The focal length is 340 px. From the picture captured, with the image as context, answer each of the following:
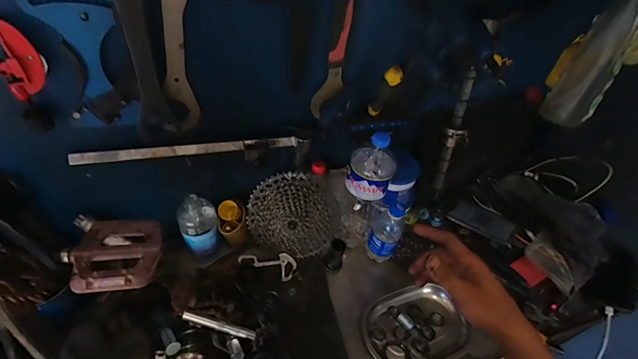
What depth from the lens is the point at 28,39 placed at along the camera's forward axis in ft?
1.381

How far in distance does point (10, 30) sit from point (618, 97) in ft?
2.740

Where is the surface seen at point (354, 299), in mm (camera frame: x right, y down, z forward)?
(76, 257, 725)

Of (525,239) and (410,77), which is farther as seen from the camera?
(525,239)

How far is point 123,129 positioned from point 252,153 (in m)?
0.206

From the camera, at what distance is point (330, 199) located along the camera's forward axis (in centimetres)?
71.4

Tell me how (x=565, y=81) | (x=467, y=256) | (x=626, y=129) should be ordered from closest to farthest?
(x=467, y=256) < (x=565, y=81) < (x=626, y=129)

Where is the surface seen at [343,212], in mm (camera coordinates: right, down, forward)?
(60, 82, 837)

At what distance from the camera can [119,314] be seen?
0.593 meters

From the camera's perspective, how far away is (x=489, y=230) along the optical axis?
786mm

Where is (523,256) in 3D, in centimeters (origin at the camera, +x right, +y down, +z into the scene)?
(42.3, 16.0, 70.2)

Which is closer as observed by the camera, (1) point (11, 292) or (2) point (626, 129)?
(1) point (11, 292)

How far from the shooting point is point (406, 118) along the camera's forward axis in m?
0.677

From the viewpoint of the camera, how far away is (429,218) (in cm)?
80.8

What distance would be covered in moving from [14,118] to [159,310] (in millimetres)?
382

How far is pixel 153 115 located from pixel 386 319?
22.32 inches

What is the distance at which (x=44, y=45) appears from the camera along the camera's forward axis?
16.83 inches

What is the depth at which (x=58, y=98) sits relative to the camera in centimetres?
46.6

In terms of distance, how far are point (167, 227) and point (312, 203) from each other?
12.05 inches

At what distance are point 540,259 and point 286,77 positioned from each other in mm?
639

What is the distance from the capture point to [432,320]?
0.688 meters

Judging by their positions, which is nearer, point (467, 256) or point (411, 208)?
point (467, 256)

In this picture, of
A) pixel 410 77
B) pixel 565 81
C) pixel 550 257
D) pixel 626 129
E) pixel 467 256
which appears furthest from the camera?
pixel 550 257
